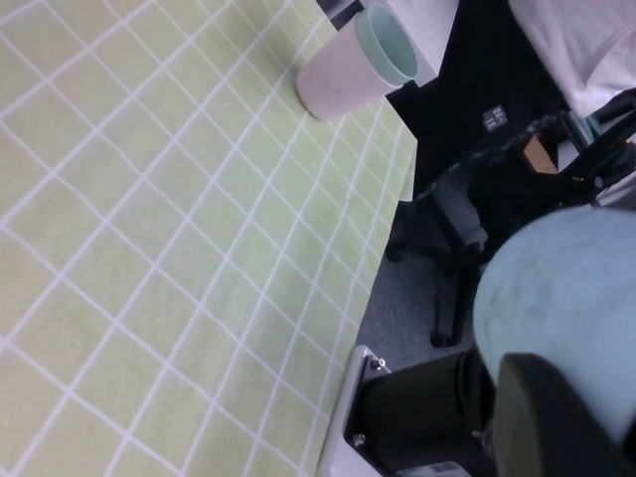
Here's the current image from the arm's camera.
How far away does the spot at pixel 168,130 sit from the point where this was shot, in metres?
0.400 metres
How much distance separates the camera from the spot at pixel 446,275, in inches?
89.9 inches
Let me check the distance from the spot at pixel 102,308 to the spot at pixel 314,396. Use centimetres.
17.1 centimetres
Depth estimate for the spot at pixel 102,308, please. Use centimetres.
32.0 centimetres
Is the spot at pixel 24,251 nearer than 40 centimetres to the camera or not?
yes
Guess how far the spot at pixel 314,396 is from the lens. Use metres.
0.428 metres
